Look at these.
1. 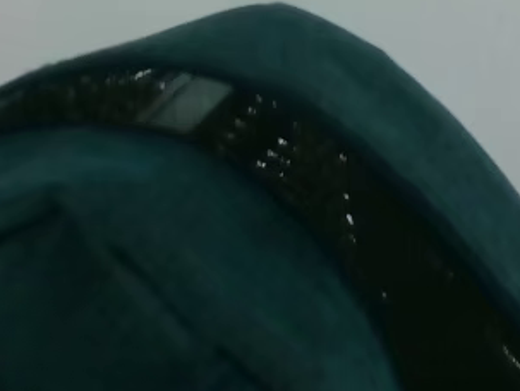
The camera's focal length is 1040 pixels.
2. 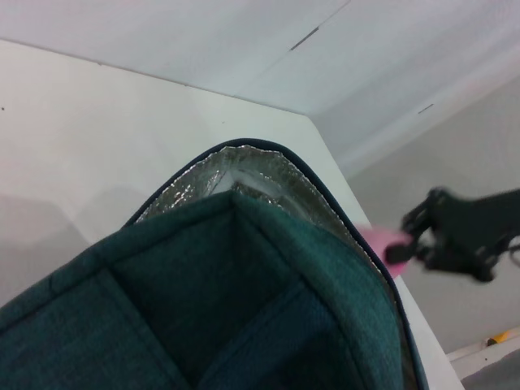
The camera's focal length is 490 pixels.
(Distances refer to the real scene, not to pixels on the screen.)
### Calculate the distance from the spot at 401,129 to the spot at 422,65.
Around 44.0 centimeters.

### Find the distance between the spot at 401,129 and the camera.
Around 134.0 centimeters.

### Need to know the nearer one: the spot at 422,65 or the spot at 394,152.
The spot at 422,65.

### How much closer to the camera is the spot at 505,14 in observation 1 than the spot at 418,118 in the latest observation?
62.2 centimeters.

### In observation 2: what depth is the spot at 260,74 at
Around 64.7 centimeters.

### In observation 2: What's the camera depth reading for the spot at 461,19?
Around 78.5 centimeters.

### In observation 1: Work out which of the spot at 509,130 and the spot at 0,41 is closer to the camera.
The spot at 0,41.

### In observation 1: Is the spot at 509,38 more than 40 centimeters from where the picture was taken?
Yes.

